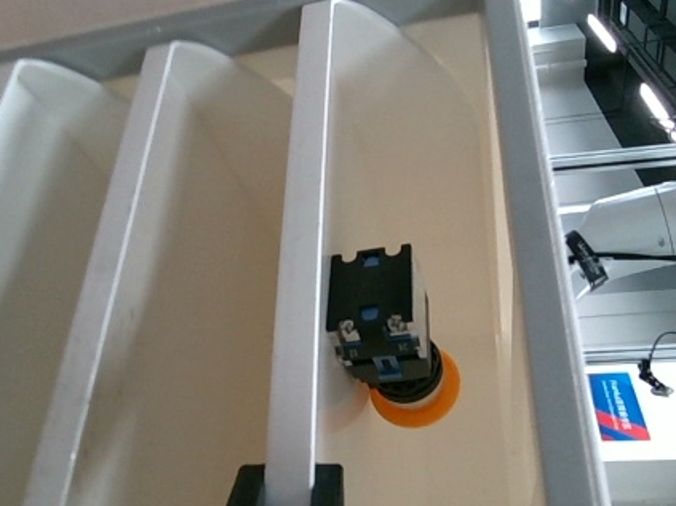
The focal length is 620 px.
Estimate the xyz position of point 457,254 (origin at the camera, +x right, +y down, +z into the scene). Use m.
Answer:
(0.058, 0.001, 0.301)

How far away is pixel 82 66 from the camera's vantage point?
10.15 inches

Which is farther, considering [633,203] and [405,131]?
[633,203]

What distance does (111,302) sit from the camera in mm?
188

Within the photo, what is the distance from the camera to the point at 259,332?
0.929ft

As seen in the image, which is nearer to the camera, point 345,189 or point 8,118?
point 345,189

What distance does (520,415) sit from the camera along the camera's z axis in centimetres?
16.8

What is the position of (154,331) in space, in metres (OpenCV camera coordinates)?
(-0.062, 0.027, 0.209)

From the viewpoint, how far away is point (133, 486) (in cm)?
18.7

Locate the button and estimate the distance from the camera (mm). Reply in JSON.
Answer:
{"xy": [384, 339], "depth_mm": 197}

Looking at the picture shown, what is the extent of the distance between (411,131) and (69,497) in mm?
185

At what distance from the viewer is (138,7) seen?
54.4cm

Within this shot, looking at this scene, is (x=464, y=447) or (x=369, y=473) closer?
(x=369, y=473)

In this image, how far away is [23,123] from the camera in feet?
0.841

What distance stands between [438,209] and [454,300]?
0.157 feet

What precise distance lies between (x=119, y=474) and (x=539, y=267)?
13.4 centimetres

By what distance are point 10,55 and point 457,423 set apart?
0.264 m

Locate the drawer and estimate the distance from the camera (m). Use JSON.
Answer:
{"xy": [294, 278], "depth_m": 0.174}

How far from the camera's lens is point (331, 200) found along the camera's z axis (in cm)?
19.9
